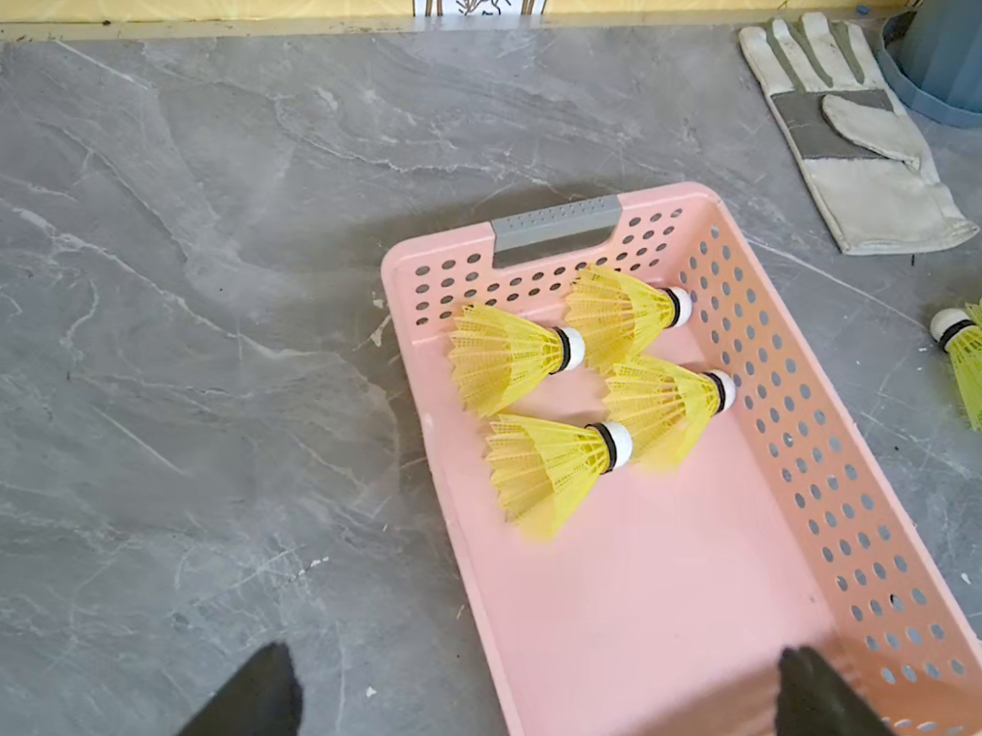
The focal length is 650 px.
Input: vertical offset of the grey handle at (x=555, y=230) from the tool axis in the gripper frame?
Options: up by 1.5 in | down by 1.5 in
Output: down by 1.5 in
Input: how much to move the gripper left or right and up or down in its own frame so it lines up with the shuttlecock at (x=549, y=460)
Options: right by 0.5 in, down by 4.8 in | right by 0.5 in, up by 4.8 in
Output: right by 0.5 in, down by 4.8 in
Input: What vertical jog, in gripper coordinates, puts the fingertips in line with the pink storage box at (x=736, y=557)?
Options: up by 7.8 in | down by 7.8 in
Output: down by 7.8 in
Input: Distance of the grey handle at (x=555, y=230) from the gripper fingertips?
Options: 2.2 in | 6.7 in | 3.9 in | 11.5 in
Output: 11.5 in
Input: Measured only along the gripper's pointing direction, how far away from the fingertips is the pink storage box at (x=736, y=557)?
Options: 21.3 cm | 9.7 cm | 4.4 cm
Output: 21.3 cm
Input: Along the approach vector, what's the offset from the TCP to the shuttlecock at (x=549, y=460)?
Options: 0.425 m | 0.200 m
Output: 0.200 m
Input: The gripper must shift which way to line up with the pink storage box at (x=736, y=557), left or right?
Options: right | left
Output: right
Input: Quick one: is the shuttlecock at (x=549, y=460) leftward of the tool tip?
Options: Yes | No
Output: No
